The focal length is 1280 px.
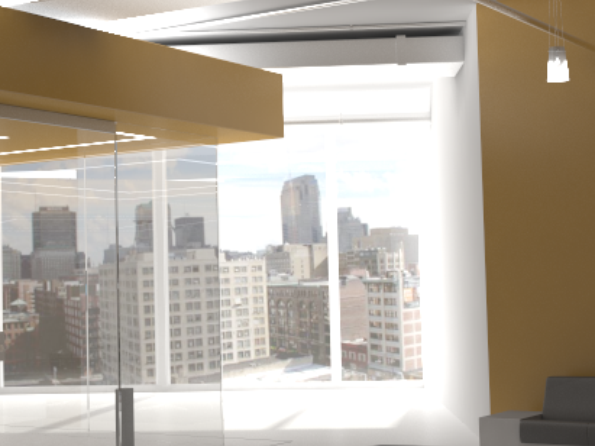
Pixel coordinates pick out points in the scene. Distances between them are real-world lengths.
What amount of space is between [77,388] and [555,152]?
16.9ft

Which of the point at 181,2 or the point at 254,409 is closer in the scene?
the point at 181,2

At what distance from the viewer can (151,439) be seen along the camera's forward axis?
12553 millimetres

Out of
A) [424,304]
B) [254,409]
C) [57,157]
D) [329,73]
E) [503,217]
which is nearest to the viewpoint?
[57,157]

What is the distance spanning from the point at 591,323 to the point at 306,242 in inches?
359

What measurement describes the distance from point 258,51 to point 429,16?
77.1 inches

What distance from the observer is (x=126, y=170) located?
12417 mm

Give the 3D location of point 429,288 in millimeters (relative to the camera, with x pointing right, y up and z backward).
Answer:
(1983, -995, -19609)

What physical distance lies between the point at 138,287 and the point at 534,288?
12.8 feet

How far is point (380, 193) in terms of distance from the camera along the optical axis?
69.6 ft

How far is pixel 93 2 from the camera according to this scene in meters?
10.5

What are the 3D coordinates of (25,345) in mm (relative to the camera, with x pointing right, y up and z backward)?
(-2376, -1069, -11096)

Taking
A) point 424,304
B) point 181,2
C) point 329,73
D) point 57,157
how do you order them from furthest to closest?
point 424,304
point 329,73
point 57,157
point 181,2

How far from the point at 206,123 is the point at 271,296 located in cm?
869

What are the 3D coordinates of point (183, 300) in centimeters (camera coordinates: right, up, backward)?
(-117, -79, -1312)

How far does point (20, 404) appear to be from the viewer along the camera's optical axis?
36.1 feet

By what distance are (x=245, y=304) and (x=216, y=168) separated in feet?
25.1

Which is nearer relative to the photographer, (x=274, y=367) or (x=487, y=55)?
(x=487, y=55)

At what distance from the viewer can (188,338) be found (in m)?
13.2

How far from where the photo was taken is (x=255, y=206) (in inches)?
836

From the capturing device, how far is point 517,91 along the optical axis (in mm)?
12955

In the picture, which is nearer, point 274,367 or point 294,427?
point 294,427

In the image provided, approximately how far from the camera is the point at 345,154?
2125cm
